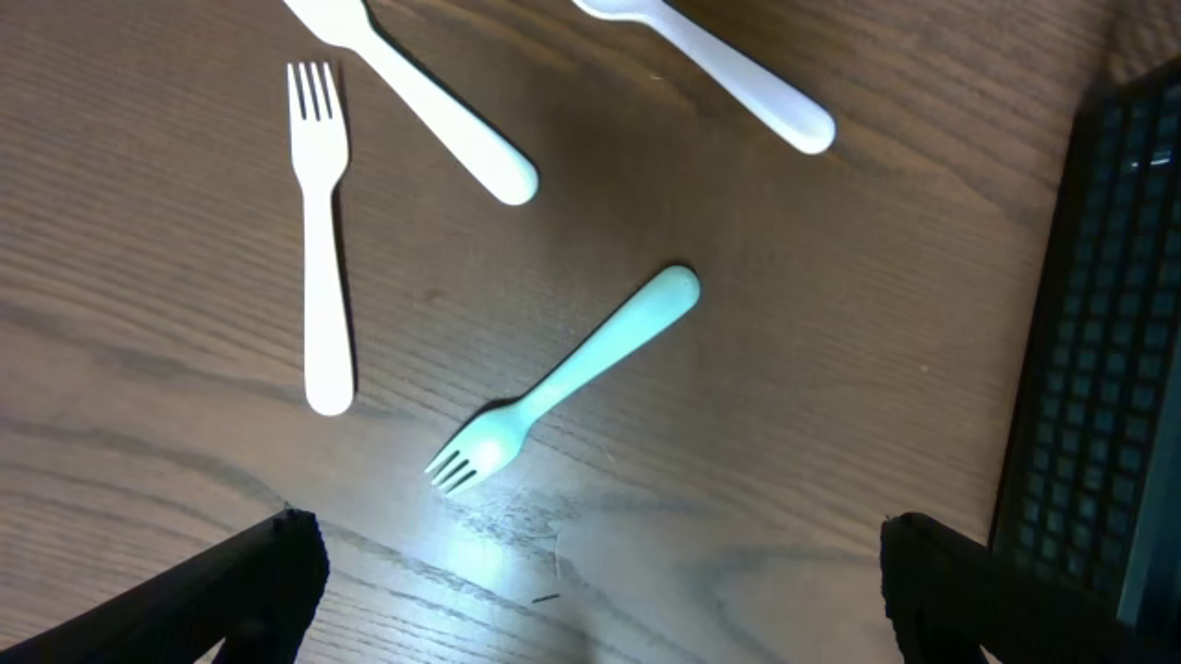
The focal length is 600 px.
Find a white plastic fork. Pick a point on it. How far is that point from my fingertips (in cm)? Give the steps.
Where the fingertips would meet: at (588, 545), depth ≈ 9.5 cm
White plastic fork: at (486, 445), depth ≈ 27.9 cm
Ahead = object depth − fingertip depth = 27.9 − 9.5 = 18.4 cm
Right of the fingertips ≈ -5.0 cm
Down from the fingertips ≈ 1.8 cm
Distance = √(ahead² + right² + down²) = √(18.4² + (-5.0)² + 1.8²) = 19.2 cm
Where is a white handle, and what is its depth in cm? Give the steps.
Pixel: (657, 305)
Opposite edges: (524, 414), (694, 275)
Size in the image = √((694 − 524)² + (414 − 275)²) = 220 px
Physical size ≈ 10.5 cm
Distance from the camera = focal length × physical size ÷ size in the image = 600 × 10.5 ÷ 220 = 28.6 cm
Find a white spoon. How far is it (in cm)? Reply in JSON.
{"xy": [777, 102], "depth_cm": 28.4}
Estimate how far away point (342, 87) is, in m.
0.281
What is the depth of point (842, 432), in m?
0.297
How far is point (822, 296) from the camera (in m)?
0.293
